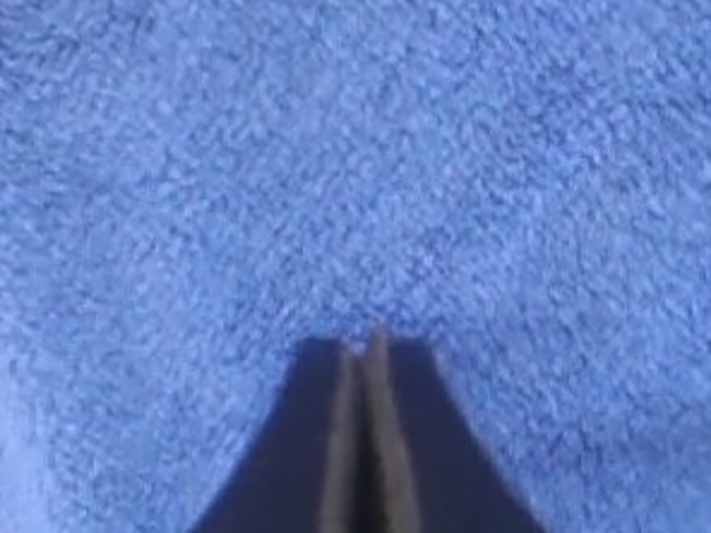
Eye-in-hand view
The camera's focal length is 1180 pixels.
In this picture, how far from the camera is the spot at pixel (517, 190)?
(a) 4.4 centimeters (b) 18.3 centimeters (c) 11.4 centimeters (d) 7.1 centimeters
(c)
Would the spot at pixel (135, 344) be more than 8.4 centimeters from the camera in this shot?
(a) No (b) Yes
(b)
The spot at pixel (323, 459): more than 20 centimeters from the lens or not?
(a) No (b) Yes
(a)
